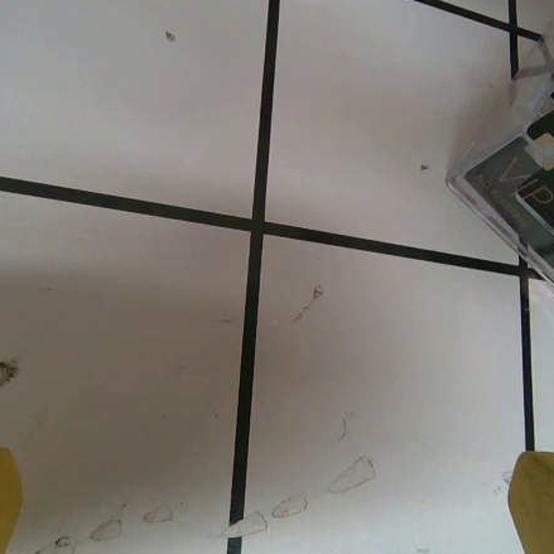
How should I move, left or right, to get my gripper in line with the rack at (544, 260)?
right
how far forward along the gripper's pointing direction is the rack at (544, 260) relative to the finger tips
4 in
